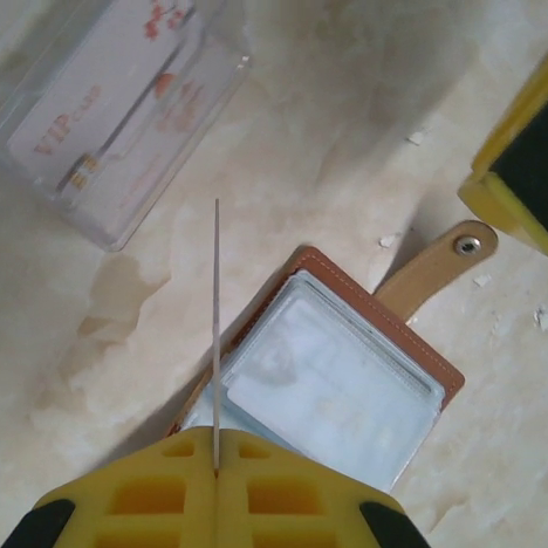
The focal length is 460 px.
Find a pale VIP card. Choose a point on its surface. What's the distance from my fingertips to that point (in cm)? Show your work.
Where the fingertips would meet: pixel (217, 453), depth ~ 9.4 cm
Pale VIP card: pixel (134, 40), depth ~ 16.0 cm
Ahead = object depth - fingertip depth = 16.0 - 9.4 = 6.6 cm
Right of the fingertips ~ -2.9 cm
Down from the fingertips ~ -12.0 cm
Distance = sqrt(ahead**2 + right**2 + down**2) = sqrt(6.6**2 + (-2.9)**2 + (-12.0)**2) = 14.0 cm
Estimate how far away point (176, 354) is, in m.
0.205
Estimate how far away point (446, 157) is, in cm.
22.3
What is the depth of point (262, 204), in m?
0.209
